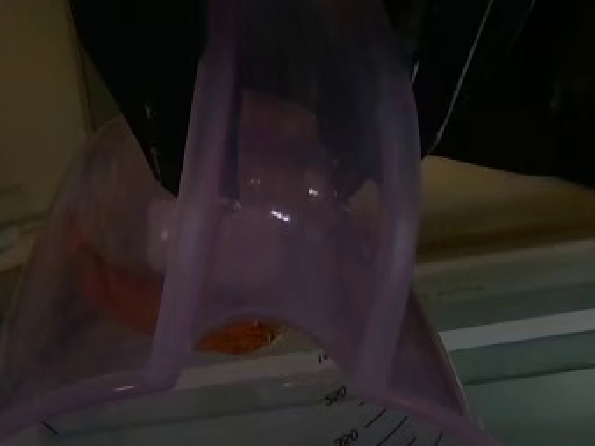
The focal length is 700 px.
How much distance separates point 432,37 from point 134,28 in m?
0.03

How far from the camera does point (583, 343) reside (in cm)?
40.0

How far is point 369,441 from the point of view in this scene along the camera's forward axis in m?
0.14

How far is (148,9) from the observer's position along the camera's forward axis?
6.5cm

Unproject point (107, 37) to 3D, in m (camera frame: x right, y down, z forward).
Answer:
(-0.018, -0.018, 0.067)

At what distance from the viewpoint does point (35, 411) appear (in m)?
0.08

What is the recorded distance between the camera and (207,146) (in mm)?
69

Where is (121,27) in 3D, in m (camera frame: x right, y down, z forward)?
(-0.017, -0.019, 0.066)

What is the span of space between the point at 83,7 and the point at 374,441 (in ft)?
0.33

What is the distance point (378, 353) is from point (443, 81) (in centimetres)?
2.9

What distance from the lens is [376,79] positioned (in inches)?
2.87

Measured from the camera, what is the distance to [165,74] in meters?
0.07

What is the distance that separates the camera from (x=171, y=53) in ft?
0.22

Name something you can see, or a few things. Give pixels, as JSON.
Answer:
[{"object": "translucent purple plastic measuring jug", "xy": [220, 436]}]
